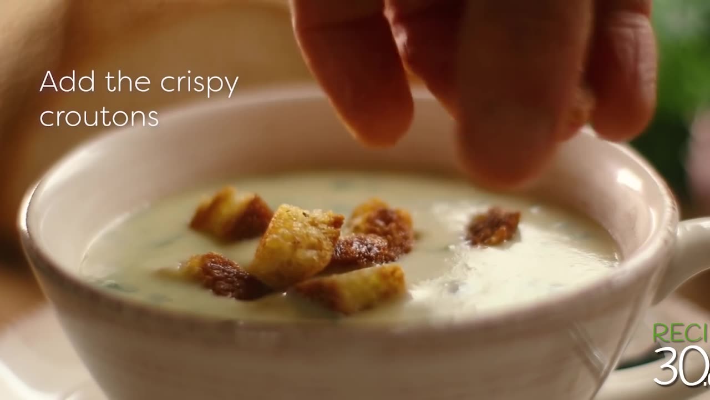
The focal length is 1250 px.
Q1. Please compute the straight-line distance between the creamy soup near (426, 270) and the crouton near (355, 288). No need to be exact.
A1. About 3 cm.

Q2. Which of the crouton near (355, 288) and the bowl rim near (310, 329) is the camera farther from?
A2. The crouton.

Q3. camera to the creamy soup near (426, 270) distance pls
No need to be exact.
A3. About 25 cm.

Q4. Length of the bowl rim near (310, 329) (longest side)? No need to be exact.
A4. About 10 cm.

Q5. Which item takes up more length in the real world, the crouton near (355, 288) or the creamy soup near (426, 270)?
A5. The creamy soup.

